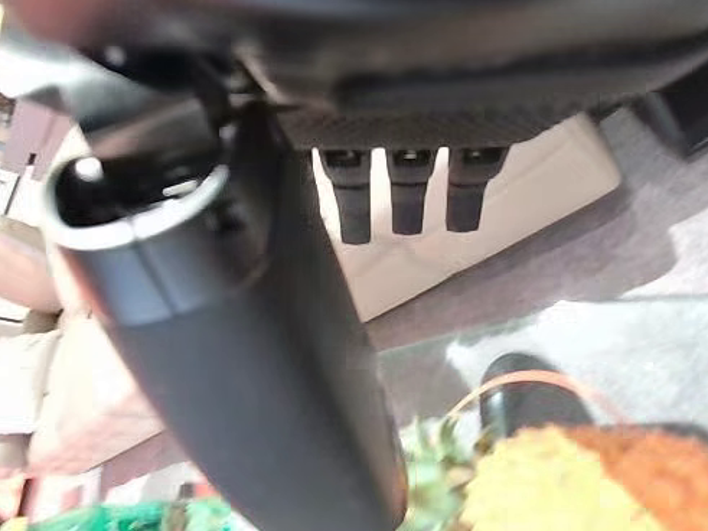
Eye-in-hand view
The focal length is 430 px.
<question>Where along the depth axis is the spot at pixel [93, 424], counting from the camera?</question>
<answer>121.3 cm</answer>
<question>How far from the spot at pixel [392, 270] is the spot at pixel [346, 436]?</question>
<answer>60.2 cm</answer>
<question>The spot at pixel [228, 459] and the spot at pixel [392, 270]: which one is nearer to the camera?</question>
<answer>The spot at pixel [228, 459]</answer>
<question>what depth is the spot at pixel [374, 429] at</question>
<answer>7.4 cm</answer>
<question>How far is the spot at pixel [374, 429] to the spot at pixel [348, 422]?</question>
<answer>0.9 cm</answer>
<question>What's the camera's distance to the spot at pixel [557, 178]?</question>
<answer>51.3 cm</answer>
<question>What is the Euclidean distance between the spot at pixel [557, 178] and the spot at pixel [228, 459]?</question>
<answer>53.7 cm</answer>
